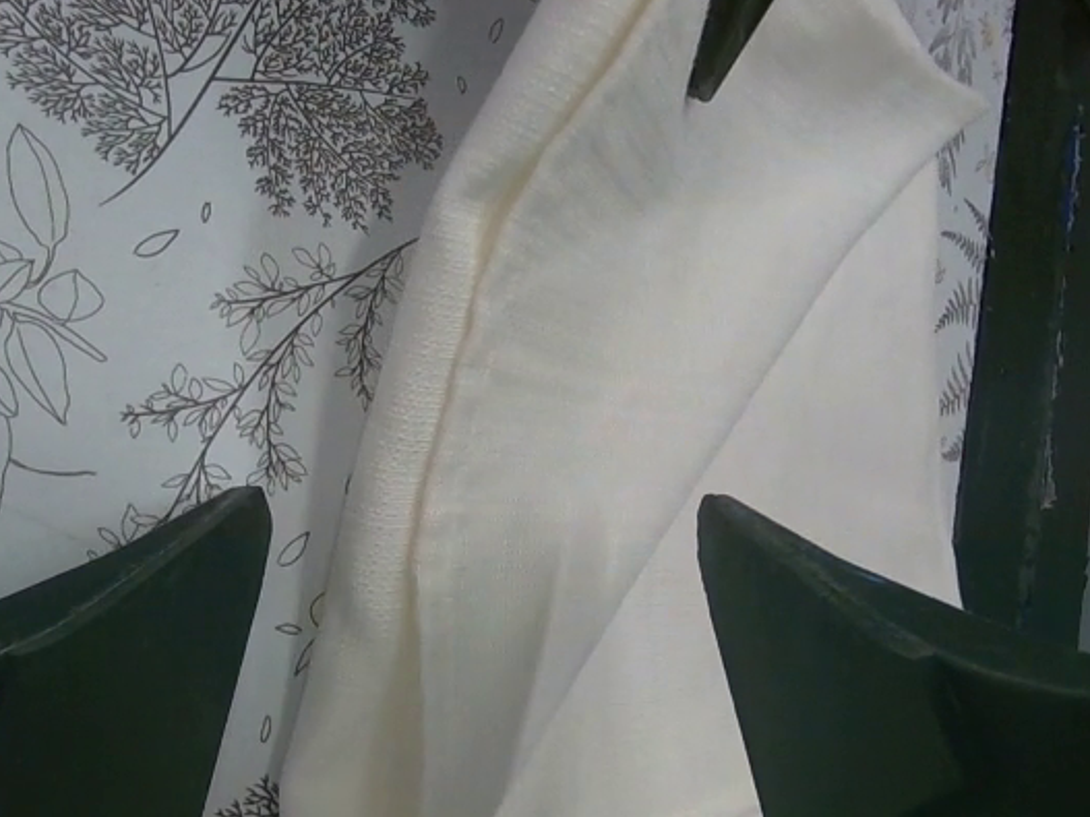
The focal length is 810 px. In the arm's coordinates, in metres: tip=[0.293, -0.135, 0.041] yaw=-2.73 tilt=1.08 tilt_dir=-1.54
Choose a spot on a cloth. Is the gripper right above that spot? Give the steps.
Cloth: at (669, 325)
Going straight down, the gripper lands at: (443, 510)
Offset right in the picture ≈ 0.070 m
Offset up in the picture ≈ 0.046 m
Picture right, in the arm's axes = (cos(yaw), sin(yaw)) = (cos(-2.73), sin(-2.73)) = (-0.916, -0.400)
Picture up, in the arm's axes = (-sin(yaw), cos(yaw)) = (0.400, -0.916)
Move = offset right × picture right + offset up × picture up = 0.070 × (-0.916, -0.400) + 0.046 × (0.400, -0.916) = (-0.046, -0.070) m
New position = tip + move = (0.293, -0.135) + (-0.046, -0.070) = (0.247, -0.205) m
Distance to move = √((-0.046)² + (-0.070)²) = 0.084 m
Lined up (within 0.02 m)? 0.084 ≥ 0.02, so no
